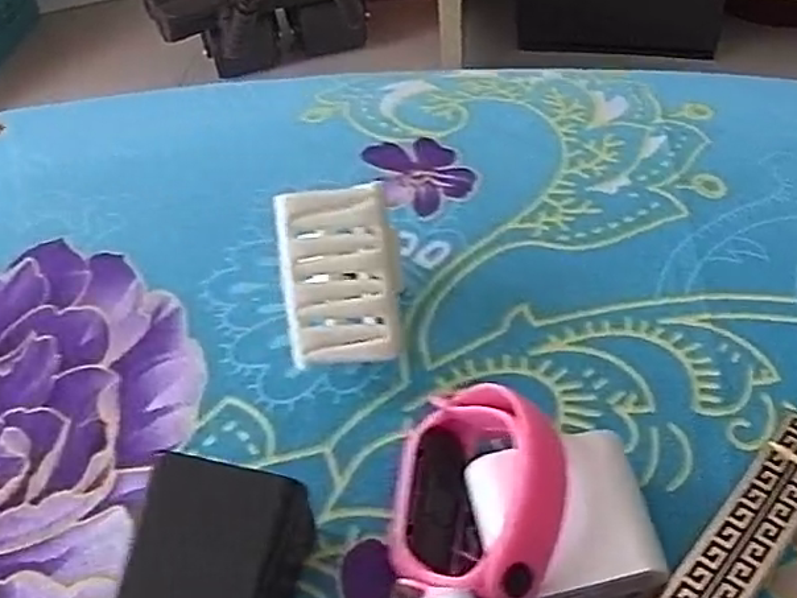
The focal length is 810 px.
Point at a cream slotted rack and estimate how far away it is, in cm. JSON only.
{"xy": [337, 273], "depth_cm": 22.3}
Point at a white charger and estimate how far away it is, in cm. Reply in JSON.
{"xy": [594, 532], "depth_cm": 19.2}
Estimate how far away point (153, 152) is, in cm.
32.2
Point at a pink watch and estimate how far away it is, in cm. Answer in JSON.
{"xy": [477, 494], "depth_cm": 20.6}
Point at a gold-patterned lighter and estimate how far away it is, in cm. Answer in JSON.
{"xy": [747, 532], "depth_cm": 20.2}
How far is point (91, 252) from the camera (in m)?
0.285
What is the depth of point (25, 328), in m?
0.265
